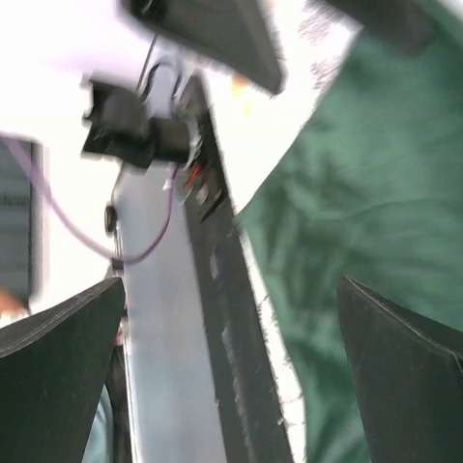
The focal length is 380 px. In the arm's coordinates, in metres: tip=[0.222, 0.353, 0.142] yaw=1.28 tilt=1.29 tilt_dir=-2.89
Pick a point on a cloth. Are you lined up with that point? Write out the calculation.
Cloth: pixel (404, 190)
Spot straight below the gripper: (426, 281)
Gap right in the image ≈ -0.012 m
Gap up in the image ≈ 0.053 m
Image right, in the arm's axes = (cos(yaw), sin(yaw)) = (cos(1.28), sin(1.28)) = (0.287, 0.958)
Image up, in the arm's axes = (-sin(yaw), cos(yaw)) = (-0.958, 0.287)
Move = gap right × image right + gap up × image up = -0.012 × (0.287, 0.958) + 0.053 × (-0.958, 0.287) = (-0.054, 0.004) m
New position = tip + move = (0.222, 0.353) + (-0.054, 0.004) = (0.168, 0.357) m
Length of the move = √((-0.054)² + 0.004²) = 0.054 m
Lined up (within 0.02 m)? 0.054 ≥ 0.02, so no
